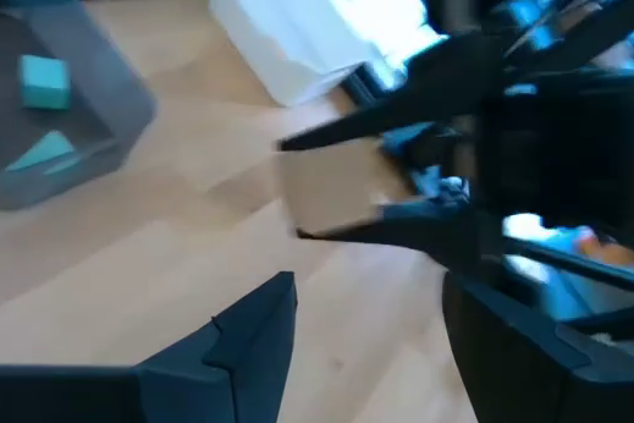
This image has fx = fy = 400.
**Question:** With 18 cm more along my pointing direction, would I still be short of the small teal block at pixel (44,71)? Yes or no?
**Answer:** yes

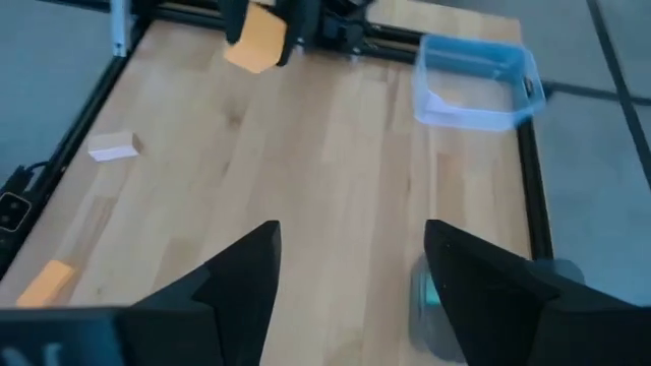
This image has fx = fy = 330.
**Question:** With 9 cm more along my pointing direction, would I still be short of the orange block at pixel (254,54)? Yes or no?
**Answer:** yes

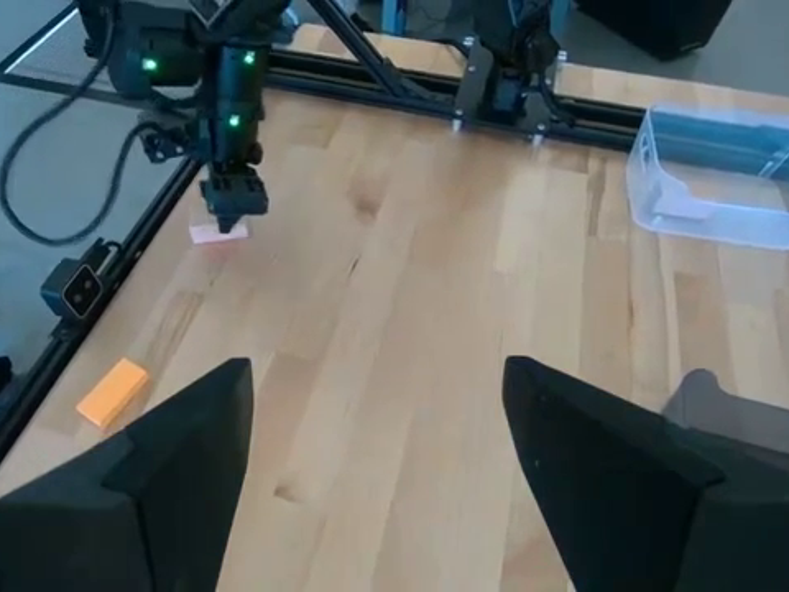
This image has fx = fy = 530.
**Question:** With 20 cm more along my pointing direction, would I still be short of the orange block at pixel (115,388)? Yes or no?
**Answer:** yes

